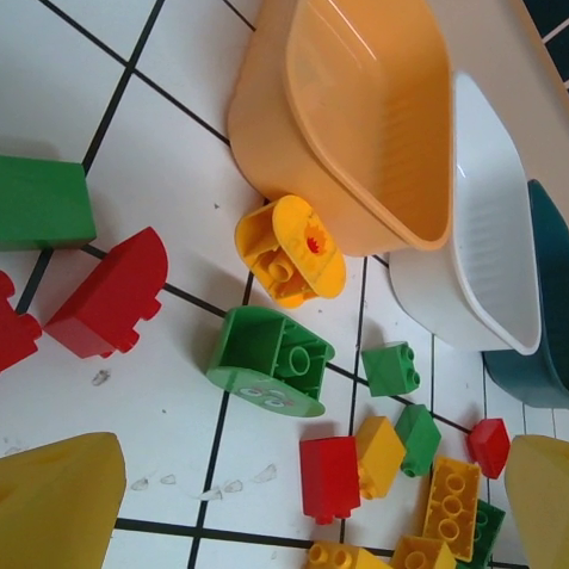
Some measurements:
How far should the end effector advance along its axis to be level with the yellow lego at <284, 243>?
158 mm.
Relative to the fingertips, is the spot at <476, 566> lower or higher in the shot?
Lower.
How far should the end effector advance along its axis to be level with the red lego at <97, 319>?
72 mm.
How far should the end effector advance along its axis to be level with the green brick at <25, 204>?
95 mm.
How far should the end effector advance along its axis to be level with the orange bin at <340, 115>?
318 mm.
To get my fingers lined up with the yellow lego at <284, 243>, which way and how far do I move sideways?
14 mm to the left.
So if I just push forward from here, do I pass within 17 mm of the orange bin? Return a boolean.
False
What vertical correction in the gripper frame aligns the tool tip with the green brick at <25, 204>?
23 mm up.
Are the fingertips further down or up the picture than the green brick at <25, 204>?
Down.
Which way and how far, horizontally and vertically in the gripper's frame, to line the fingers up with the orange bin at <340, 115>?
22 mm to the right; 28 mm up.
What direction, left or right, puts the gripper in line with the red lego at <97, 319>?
Left.
